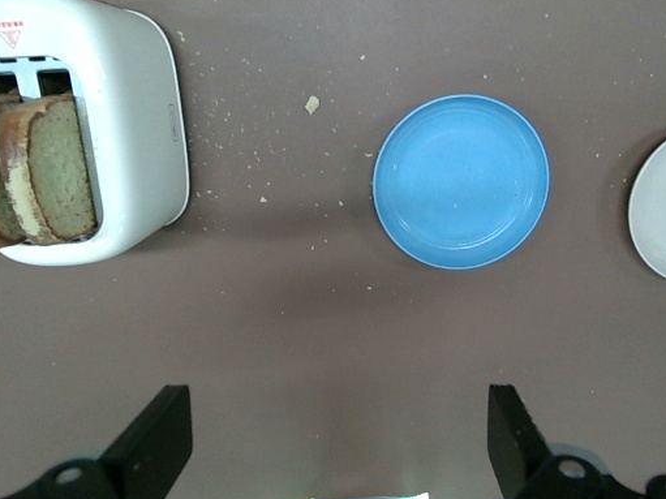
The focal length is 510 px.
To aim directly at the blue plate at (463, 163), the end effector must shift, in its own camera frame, up.
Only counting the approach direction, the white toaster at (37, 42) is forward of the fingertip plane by 237 millimeters.
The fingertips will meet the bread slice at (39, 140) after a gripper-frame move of 224 millimeters to the left, 91 millimeters up and 196 millimeters forward.
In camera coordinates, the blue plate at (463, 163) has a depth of 580 millimeters.
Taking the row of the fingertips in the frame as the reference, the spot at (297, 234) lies above it.
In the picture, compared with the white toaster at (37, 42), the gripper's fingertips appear lower.
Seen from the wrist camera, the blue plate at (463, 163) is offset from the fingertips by 113 millimeters to the right.
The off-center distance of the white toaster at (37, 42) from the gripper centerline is 249 millimeters to the left.
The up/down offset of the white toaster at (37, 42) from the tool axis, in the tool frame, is 168 millimeters up.
